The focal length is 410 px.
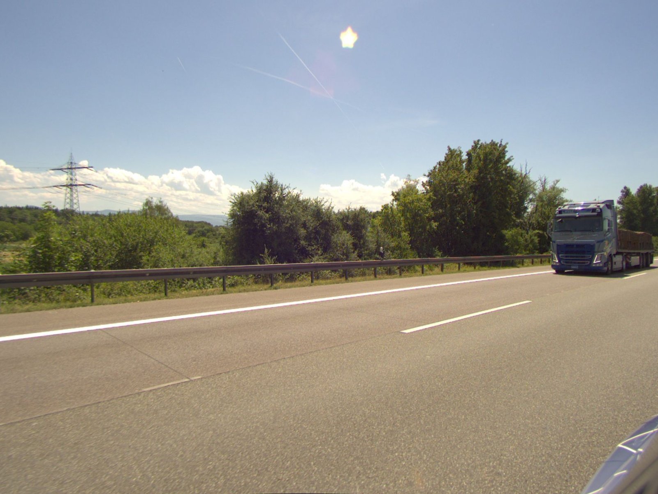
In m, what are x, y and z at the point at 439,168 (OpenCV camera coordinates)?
(8.73, -6.01, 33.09)

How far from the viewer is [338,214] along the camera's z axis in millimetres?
21165

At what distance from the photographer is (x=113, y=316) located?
8.08 m

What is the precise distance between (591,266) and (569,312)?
49.9 ft

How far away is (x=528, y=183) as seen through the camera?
173 ft

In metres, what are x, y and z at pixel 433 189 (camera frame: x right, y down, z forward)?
(8.41, -4.45, 33.61)

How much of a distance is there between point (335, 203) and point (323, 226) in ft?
4.54

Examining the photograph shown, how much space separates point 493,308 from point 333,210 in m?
14.6

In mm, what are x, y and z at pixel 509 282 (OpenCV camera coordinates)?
(6786, 1295, 15902)

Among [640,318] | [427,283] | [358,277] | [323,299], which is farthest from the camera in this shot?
[358,277]

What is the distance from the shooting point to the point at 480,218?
106 feet

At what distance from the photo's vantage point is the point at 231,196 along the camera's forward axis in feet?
59.8

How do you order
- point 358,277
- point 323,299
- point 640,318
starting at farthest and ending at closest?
point 358,277, point 323,299, point 640,318

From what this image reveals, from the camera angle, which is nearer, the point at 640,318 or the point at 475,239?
the point at 640,318

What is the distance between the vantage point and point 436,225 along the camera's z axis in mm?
30472

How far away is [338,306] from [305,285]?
473cm

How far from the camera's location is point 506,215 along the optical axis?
1416 inches

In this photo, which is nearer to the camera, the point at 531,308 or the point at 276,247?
the point at 531,308

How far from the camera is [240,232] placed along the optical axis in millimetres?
18504

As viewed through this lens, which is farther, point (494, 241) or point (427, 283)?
point (494, 241)

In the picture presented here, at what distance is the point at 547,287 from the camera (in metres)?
14.1

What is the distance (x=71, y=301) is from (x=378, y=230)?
1717 centimetres

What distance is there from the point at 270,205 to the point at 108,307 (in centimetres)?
1030
